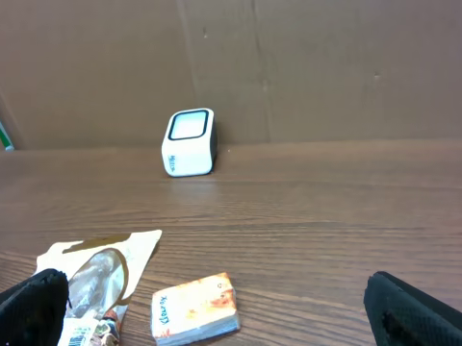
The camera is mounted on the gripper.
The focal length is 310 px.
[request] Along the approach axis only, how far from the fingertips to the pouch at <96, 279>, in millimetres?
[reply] 206 mm
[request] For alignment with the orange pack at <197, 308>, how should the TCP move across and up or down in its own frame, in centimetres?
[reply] 2.0 cm left; 15.7 cm down
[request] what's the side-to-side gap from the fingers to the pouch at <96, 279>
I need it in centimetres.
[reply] 14.4 cm left
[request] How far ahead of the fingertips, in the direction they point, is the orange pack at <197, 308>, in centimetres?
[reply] 13.2 cm
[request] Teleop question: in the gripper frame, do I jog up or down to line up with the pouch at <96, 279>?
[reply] down
